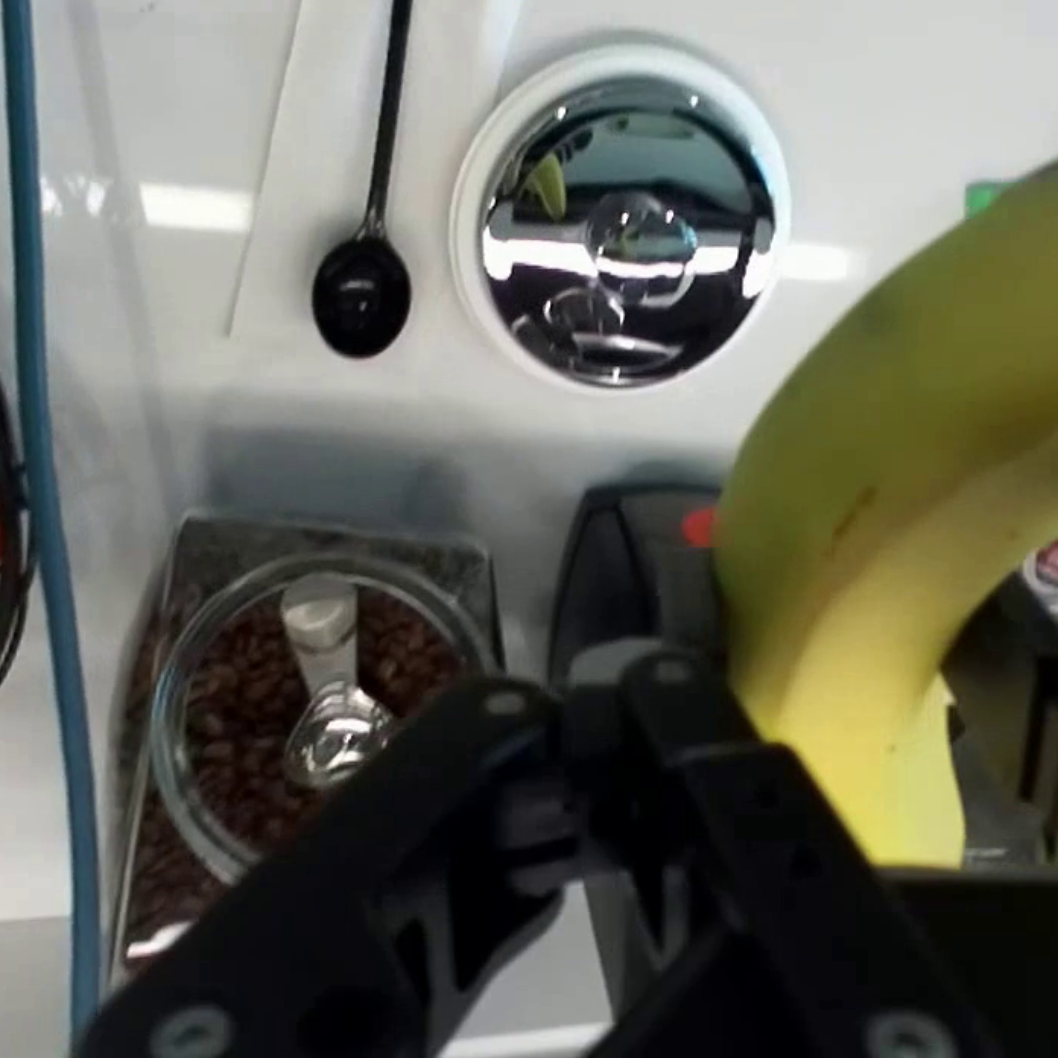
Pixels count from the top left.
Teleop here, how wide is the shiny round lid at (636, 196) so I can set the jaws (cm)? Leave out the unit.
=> 12.9
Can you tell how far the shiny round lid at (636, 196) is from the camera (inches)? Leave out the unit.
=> 18.2
